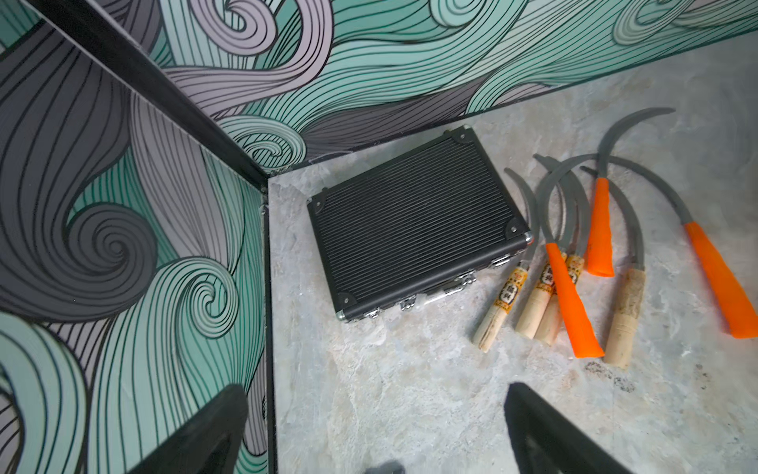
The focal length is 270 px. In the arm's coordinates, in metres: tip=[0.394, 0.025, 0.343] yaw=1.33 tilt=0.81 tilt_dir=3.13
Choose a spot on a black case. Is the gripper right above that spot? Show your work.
Black case: at (414, 226)
Spot straight below the gripper: (426, 347)
Offset right in the picture ≈ -0.004 m
Offset up in the picture ≈ 0.162 m
Picture right, in the arm's axes = (cos(yaw), sin(yaw)) = (cos(1.33), sin(1.33)) = (0.238, 0.971)
Picture up, in the arm's axes = (-sin(yaw), cos(yaw)) = (-0.971, 0.238)
Move = offset right × picture right + offset up × picture up = -0.004 × (0.238, 0.971) + 0.162 × (-0.971, 0.238) = (-0.158, 0.035) m
Target = tip + move = (0.394, 0.025) + (-0.158, 0.035) = (0.236, 0.060) m
Distance to move = √((-0.158)² + 0.035²) = 0.162 m
Lined up (within 0.02 m)? 0.162 ≥ 0.02, so no
